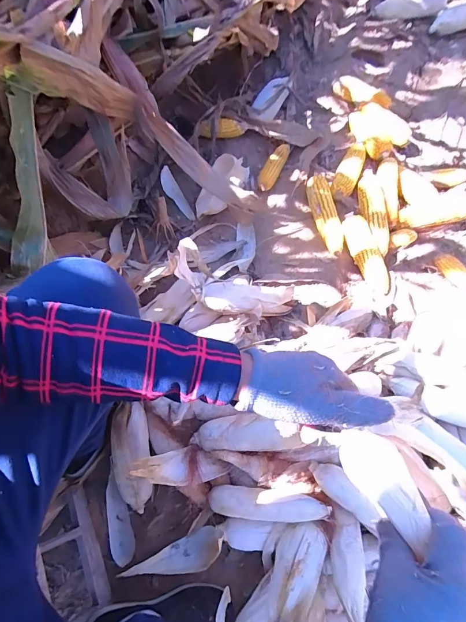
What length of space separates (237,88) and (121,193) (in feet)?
1.69

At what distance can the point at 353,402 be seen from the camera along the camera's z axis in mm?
263

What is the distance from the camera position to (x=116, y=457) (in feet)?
1.80

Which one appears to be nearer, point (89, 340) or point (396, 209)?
point (89, 340)

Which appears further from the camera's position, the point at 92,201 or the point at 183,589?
the point at 92,201

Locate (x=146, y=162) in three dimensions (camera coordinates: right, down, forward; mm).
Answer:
(-229, -363, 918)

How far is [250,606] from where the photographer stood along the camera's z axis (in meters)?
0.50

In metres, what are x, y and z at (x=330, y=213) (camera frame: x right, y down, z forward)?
(0.213, -0.206, 0.847)

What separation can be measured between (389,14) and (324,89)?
14.81 inches

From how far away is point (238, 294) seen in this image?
687 mm

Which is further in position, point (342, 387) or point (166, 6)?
point (166, 6)

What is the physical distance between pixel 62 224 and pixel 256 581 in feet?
2.65

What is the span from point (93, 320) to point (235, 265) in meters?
0.55

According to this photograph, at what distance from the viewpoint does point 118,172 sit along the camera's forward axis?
27.76 inches

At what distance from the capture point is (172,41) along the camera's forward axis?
2.757ft

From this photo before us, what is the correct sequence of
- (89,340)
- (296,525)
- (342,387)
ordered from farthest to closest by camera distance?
(296,525) > (342,387) > (89,340)

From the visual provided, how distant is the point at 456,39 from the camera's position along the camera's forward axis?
1229 mm

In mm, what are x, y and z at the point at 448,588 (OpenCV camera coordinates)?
(143, 187, 222)

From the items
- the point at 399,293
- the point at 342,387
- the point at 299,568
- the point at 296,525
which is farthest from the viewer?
the point at 399,293

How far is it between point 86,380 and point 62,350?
29 mm

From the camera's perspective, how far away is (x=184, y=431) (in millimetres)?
593

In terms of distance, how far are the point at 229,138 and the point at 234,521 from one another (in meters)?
0.91

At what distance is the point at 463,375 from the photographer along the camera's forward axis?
2.183 feet
